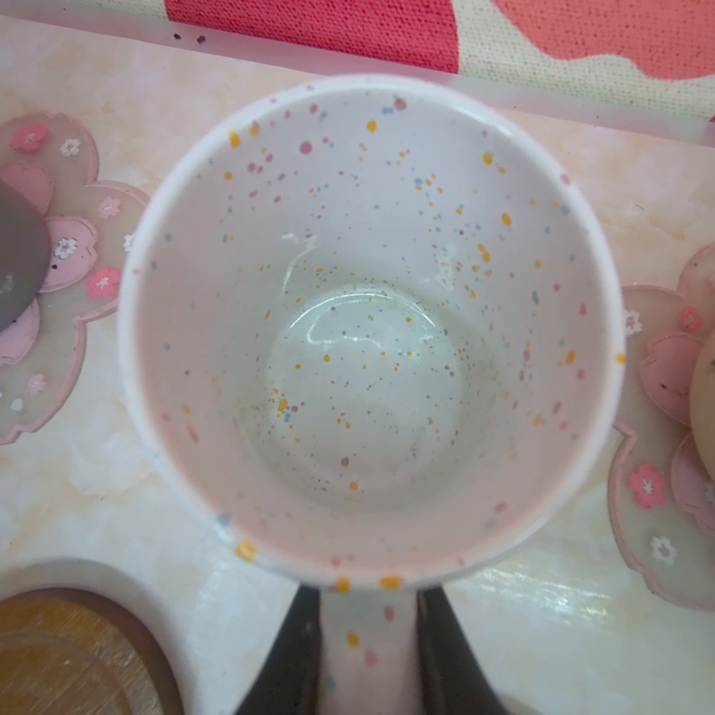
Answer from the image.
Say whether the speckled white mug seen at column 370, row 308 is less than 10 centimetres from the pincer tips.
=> yes
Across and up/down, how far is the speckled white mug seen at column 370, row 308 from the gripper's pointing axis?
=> right 0.4 centimetres, up 3.4 centimetres
